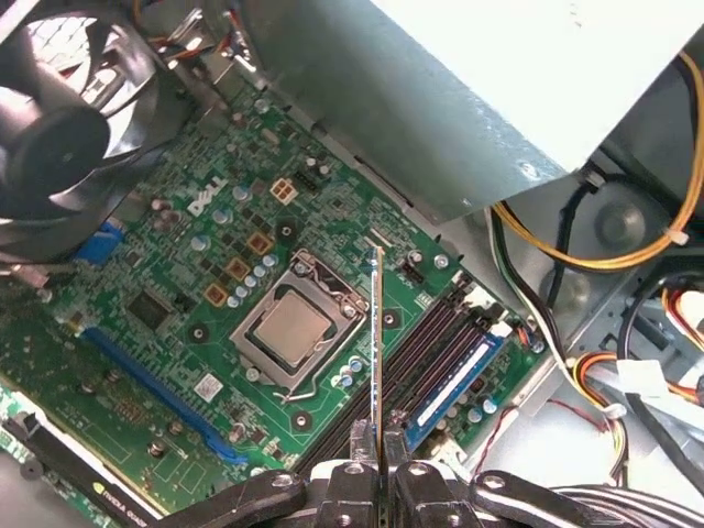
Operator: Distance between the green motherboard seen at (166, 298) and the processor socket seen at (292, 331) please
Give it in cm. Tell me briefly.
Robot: It's about 7.3 cm.
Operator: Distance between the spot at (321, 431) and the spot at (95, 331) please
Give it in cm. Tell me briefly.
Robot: It's about 13.7 cm.
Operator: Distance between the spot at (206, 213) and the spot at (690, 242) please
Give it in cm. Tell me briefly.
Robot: It's about 28.2 cm.
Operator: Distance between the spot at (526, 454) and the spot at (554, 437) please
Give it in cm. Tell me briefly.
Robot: It's about 2.0 cm.
